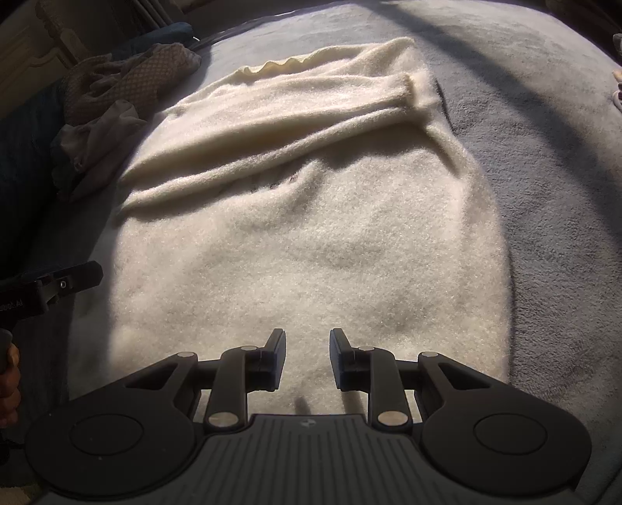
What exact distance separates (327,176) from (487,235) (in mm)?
141

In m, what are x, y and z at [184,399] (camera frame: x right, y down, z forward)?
(-0.033, 0.035, 0.066)

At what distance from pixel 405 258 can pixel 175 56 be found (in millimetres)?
698

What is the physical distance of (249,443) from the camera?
0.154 ft

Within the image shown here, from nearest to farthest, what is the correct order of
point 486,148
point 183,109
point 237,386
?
point 237,386 → point 486,148 → point 183,109

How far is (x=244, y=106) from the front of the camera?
1.015 ft

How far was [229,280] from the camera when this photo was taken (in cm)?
22.9

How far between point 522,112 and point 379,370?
333 mm

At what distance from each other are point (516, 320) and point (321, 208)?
0.17m

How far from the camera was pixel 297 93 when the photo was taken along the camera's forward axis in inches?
11.83

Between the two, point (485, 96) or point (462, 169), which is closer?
point (462, 169)

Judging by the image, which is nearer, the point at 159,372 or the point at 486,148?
the point at 159,372

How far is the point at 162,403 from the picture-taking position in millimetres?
56

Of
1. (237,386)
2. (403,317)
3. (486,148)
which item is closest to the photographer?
(237,386)

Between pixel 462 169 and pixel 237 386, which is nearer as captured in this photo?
pixel 237 386

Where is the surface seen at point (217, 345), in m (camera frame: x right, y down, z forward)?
(-0.069, 0.060, 0.208)

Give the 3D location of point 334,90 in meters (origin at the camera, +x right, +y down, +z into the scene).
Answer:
(0.029, -0.200, 0.286)

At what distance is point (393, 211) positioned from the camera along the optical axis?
0.688 feet

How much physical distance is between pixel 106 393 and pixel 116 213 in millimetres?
366

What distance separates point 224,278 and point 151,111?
552mm

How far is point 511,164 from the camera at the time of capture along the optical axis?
0.675 feet

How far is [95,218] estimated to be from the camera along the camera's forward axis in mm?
376

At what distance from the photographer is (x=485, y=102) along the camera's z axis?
9.63 inches
